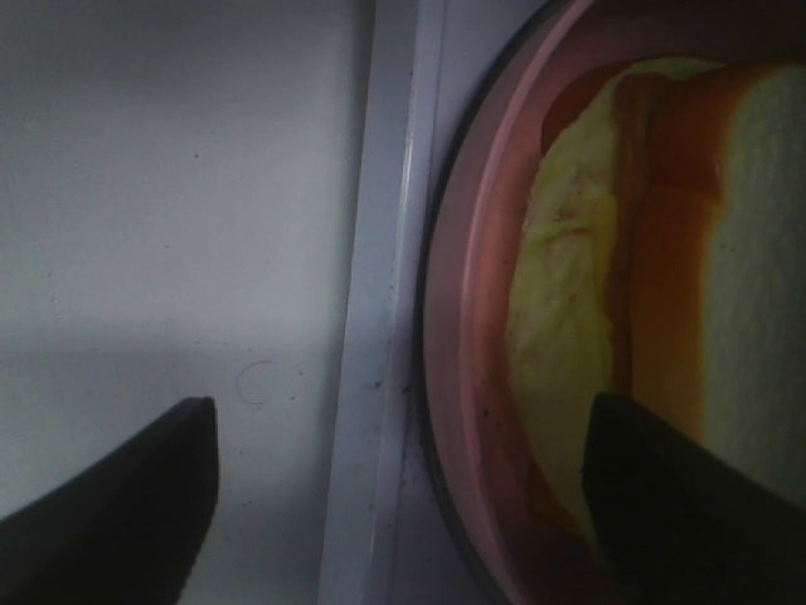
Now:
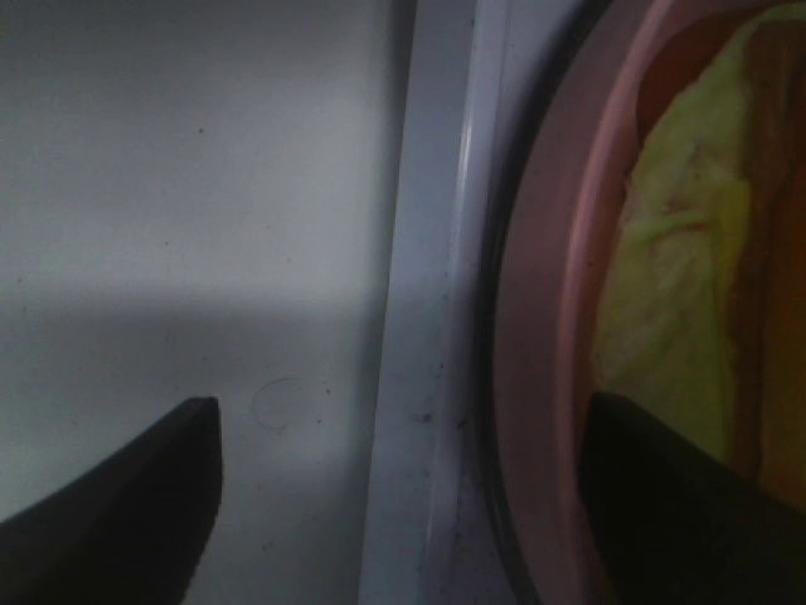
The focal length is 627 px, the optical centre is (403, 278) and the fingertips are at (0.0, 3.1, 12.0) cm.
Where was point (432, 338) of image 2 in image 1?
[382, 321]
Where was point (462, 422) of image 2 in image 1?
[406, 388]
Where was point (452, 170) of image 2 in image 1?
[397, 187]
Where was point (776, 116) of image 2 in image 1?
[634, 147]
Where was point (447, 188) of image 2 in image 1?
[393, 201]
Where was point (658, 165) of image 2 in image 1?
[550, 184]
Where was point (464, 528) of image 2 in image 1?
[408, 478]
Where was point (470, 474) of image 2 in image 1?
[412, 433]
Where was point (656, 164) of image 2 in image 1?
[549, 183]
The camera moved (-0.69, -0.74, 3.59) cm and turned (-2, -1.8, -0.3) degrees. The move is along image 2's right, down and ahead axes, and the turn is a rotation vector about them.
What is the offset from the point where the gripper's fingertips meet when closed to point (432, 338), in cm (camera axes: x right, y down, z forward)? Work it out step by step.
Match in image 1: (382, 321)
Lens distortion: small
With the camera's turn undone = (382, 321) rotated by (2, 1.8, 0.3) degrees = (402, 299)
Disparity in y = 299 - 338 = -39 px
Pixels from centre = 299 - 278 = 21 px
Depth = (focal length × move down - pixels from centre × move ahead) / disparity = (627 × (-0.74) - 21 × 3.59) / (-39) = (-463.98 - 75.39) / (-39) = -539.37 / (-39) = 13.8 cm
Right of the camera = (x - centre x) × depth / focal length = (432 - 403) × 13.8 / 627 = 0.6 cm
Down from the camera = (y - centre y) × depth / focal length = (338 - 278) × 13.8 / 627 = 1.3 cm
From the fingertips = (right, down, depth) - fingertips = (0.6, 1.3, 13.8) - (0.0, 3.1, 12.0) = (0.6, -1.8, 1.8) cm
Between the fingers? no
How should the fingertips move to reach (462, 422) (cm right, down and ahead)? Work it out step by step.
Match in image 1: (406, 388)
Lens distortion: small
With the camera's turn undone = (406, 388) rotated by (2, 1.8, 0.3) degrees = (425, 366)
Disparity in y = 366 - 422 = -56 px
Pixels from centre = 366 - 278 = 88 px
Depth = (focal length × move down - pixels from centre × move ahead) / disparity = (627 × (-0.74) - 88 × 3.59) / (-56) = (-463.98 - 315.92) / (-56) = -779.9 / (-56) = 13.9 cm
Right of the camera = (x - centre x) × depth / focal length = (462 - 403) × 13.9 / 627 = 1.3 cm
Down from the camera = (y - centre y) × depth / focal length = (422 - 278) × 13.9 / 627 = 3.2 cm
From the fingertips = (right, down, depth) - fingertips = (1.3, 3.2, 13.9) - (0.0, 3.1, 12.0) = (1.3, 0.1, 1.9) cm
Between the fingers? no
